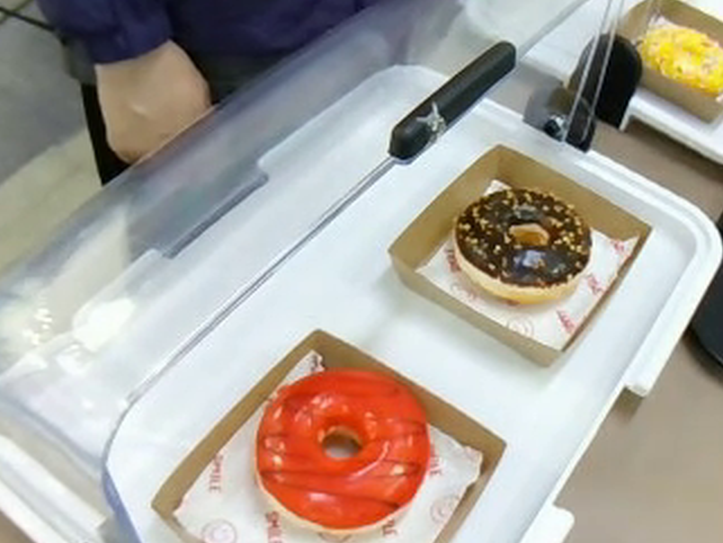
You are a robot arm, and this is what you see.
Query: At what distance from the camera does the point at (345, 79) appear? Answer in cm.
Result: 58.9
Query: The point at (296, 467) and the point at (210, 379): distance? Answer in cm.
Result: 9.7
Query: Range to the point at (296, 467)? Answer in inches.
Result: 16.3
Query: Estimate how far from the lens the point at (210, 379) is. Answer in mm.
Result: 482
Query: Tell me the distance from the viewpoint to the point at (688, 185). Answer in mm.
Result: 640
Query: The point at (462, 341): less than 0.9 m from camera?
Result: Yes.
